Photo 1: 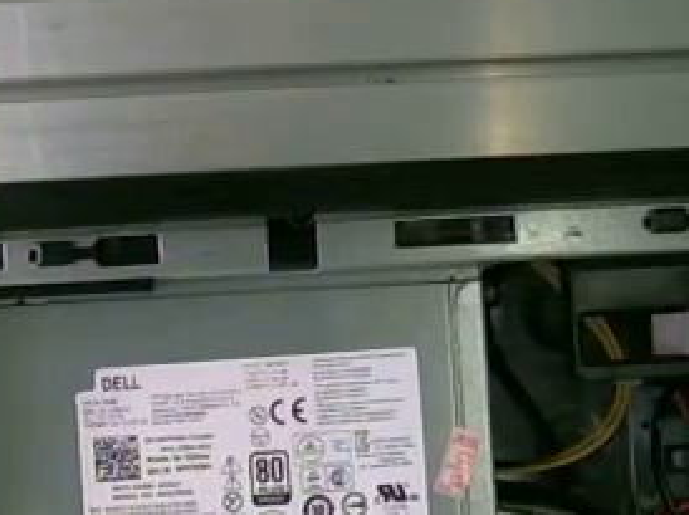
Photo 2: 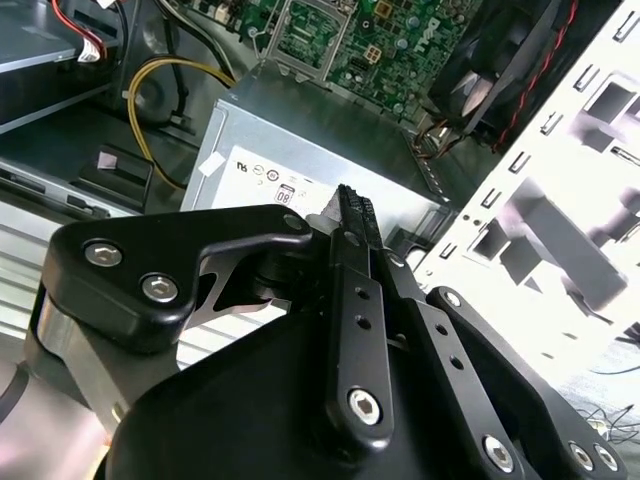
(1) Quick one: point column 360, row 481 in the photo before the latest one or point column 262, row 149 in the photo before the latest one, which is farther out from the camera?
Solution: Point column 262, row 149 in the photo before the latest one
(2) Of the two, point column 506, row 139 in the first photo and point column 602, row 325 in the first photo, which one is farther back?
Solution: Point column 506, row 139 in the first photo
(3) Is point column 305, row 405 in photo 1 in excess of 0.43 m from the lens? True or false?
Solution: False
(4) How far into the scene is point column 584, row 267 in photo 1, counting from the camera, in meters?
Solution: Roughly 0.242 m
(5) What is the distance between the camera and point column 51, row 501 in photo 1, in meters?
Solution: Roughly 0.211 m
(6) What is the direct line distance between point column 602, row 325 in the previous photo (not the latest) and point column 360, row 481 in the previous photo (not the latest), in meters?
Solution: Roughly 0.069 m
